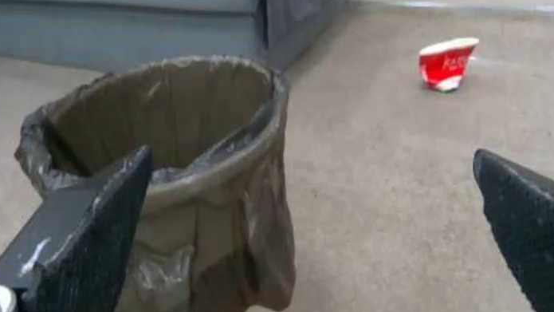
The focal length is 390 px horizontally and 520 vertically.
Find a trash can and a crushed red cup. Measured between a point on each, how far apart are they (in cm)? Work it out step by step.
Trash can: pixel (214, 249), depth ≈ 32.9 cm
Crushed red cup: pixel (442, 59), depth ≈ 93.1 cm
Difference across the image ≈ 51.9 cm
Depth difference = 93.1 − 32.9 = 60.2 cm
Straight-line distance = √(difference across the image² + depth difference²) = √(51.9² + 60.2²) = 79.5 cm
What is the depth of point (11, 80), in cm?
130.9
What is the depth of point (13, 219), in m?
0.741
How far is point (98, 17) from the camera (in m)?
1.178
